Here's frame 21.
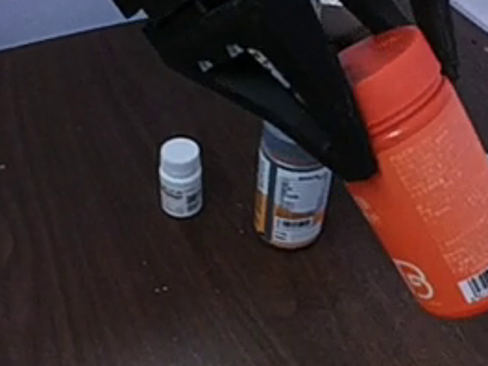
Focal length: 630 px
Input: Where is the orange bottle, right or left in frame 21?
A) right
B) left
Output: A
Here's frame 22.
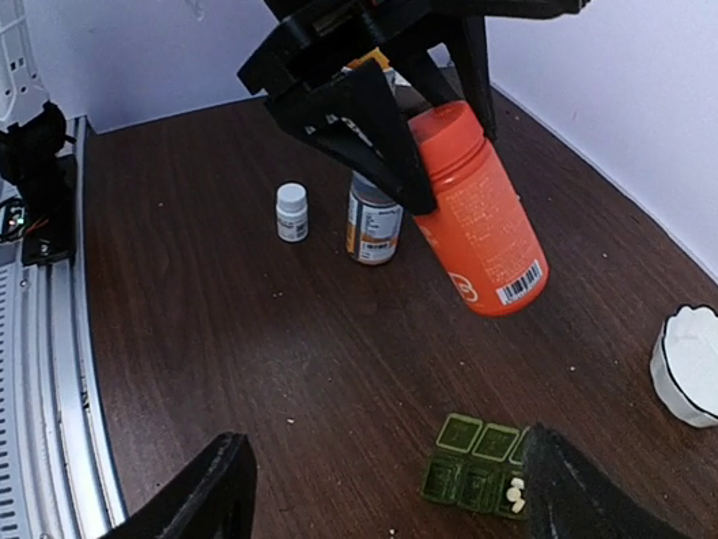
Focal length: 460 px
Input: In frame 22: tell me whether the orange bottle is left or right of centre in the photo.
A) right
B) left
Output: A
